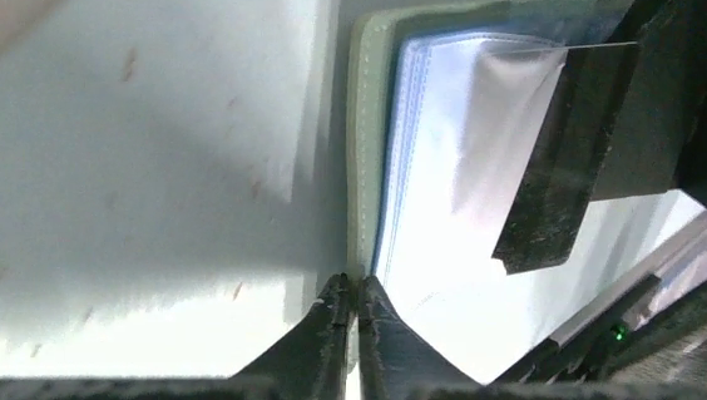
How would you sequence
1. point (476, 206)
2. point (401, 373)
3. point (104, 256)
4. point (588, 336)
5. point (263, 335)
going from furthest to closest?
point (588, 336), point (476, 206), point (263, 335), point (104, 256), point (401, 373)

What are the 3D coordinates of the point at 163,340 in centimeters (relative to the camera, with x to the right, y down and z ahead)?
(-4.4, 3.3, 12.5)

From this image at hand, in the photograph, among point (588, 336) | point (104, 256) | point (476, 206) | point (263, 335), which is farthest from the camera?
point (588, 336)

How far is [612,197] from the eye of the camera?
0.186 m

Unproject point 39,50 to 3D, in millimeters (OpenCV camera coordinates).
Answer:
(-47, -22, 82)

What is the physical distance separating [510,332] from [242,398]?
28.4 centimetres

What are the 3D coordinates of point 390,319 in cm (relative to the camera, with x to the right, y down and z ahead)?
(0.8, 2.5, 11.0)

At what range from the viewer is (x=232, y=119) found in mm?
110

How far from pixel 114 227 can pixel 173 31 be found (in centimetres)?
3.8

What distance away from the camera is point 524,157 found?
0.168 m

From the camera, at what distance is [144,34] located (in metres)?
0.091

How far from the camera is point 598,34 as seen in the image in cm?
17.5

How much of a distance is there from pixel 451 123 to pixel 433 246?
4.4 centimetres

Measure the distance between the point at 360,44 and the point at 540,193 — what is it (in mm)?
89

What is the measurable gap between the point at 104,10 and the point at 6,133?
2.4cm

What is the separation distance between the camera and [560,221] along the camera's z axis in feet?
0.611

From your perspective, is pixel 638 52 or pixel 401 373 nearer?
pixel 401 373

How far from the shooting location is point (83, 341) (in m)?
0.110

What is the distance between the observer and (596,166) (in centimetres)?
17.7

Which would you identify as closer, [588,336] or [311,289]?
[311,289]

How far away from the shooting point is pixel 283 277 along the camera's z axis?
5.63 inches

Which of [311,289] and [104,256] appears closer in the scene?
[104,256]

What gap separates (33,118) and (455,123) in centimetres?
10.1
